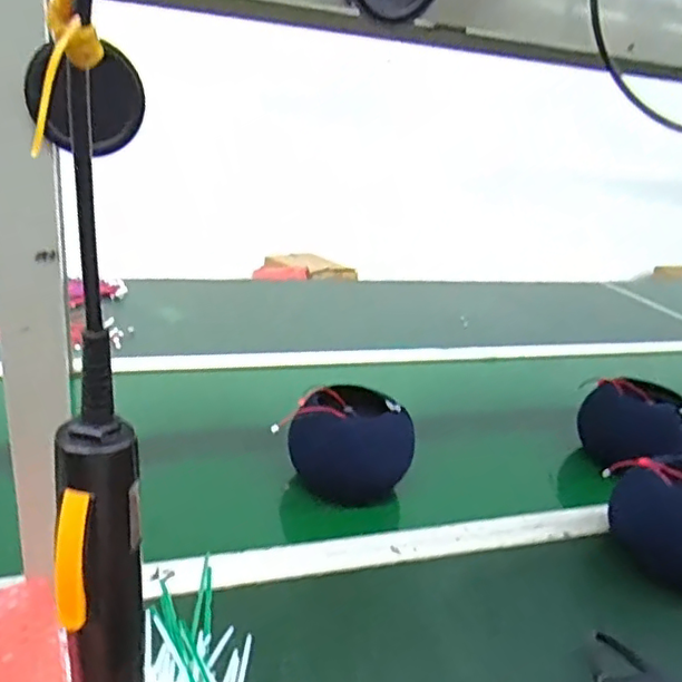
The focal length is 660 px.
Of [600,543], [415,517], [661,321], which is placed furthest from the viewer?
[661,321]

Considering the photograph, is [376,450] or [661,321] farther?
[661,321]

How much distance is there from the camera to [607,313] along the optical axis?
1.611m

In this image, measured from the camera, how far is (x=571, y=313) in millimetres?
1590

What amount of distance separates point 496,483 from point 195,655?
0.580m

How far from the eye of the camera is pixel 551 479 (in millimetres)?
913

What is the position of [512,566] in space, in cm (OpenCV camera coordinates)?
(16.7, 22.2, 63.9)

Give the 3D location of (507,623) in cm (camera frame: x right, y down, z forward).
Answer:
(14.3, 24.4, 55.6)

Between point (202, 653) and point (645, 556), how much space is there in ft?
1.489

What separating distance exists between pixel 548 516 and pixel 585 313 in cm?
97.9

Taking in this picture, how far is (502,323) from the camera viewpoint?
5.111 feet

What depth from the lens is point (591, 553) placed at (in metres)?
0.684

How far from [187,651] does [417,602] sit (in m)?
0.207

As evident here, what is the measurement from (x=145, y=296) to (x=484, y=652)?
0.937m

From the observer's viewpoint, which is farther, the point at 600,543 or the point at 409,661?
the point at 600,543

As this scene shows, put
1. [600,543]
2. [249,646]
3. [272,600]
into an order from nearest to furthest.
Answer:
[249,646] → [272,600] → [600,543]

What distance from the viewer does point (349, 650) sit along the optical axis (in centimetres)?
51.0

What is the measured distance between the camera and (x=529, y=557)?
661 mm

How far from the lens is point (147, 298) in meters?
1.255

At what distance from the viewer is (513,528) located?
0.697 m

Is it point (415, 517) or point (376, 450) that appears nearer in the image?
point (376, 450)

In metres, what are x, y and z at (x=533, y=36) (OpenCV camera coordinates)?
(0.147, -0.231, 0.542)

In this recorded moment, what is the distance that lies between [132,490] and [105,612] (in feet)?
0.189
